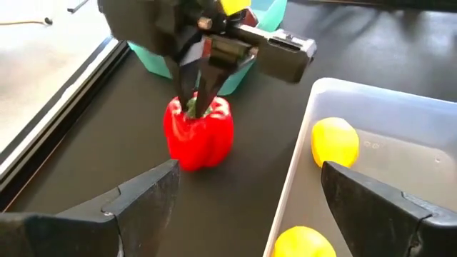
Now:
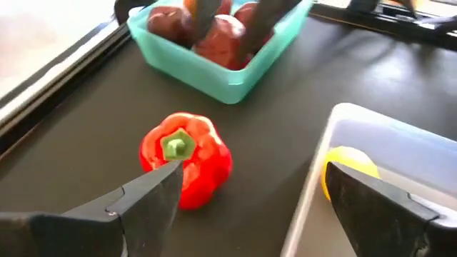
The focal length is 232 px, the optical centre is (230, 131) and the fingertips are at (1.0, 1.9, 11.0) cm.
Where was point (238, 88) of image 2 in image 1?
[230, 82]
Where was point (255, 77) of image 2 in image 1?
[245, 69]
